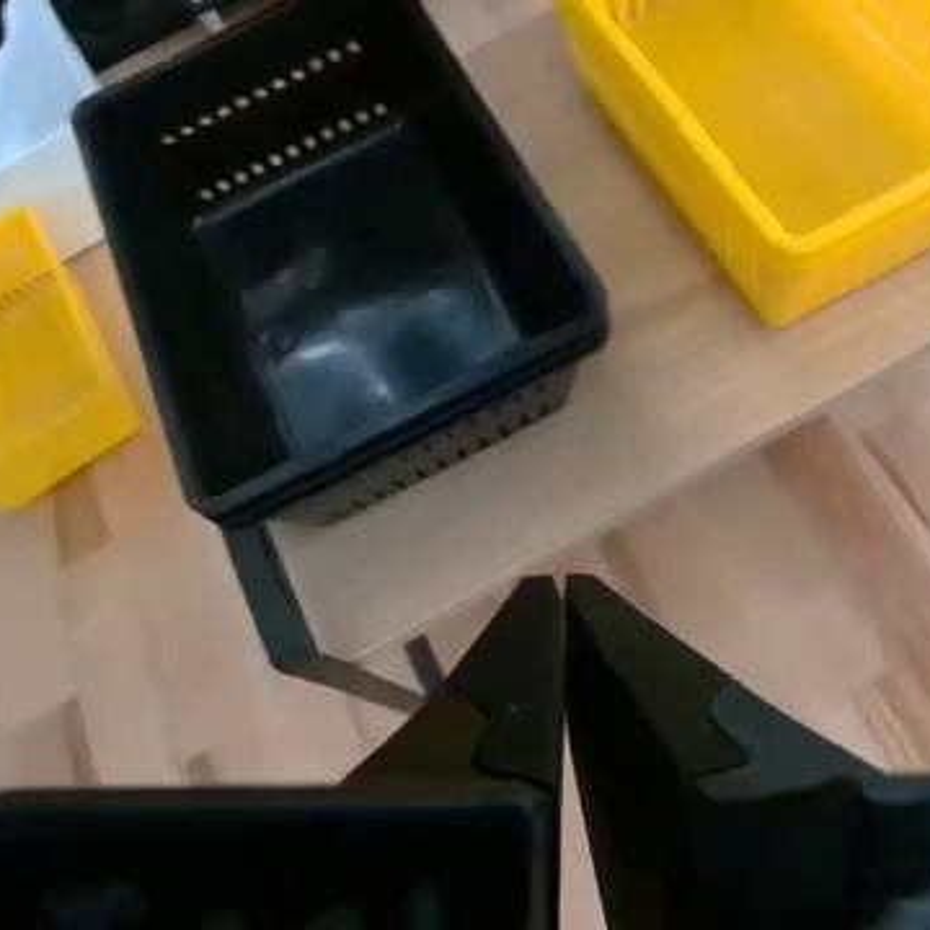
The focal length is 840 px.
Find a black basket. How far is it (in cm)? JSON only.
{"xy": [331, 259], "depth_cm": 28.7}
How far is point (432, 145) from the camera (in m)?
0.28
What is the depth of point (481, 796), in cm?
3.6
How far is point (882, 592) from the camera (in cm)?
37.0
